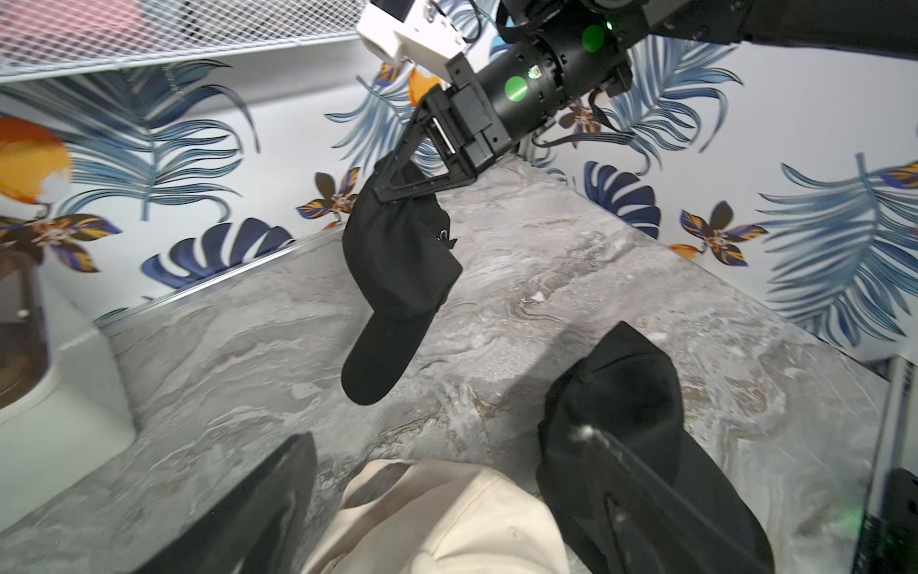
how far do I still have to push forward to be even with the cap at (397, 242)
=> 0.179 meters.
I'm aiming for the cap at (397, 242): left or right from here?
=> Left.
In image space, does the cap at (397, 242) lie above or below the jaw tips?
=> Above.
